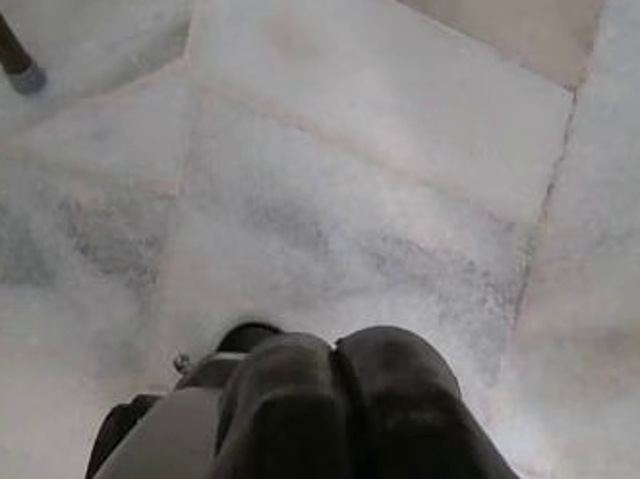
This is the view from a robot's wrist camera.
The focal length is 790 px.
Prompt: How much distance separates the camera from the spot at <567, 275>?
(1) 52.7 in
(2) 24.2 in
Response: (2)

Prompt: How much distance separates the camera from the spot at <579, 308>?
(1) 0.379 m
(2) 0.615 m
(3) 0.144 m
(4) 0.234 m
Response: (2)

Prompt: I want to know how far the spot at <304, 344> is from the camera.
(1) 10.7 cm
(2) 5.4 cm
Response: (1)

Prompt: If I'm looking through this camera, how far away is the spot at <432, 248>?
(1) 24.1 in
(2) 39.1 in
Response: (1)

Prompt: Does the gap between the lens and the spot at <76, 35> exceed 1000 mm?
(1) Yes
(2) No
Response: (2)

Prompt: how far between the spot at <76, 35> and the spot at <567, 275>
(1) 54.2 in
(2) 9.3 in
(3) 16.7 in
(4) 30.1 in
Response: (3)

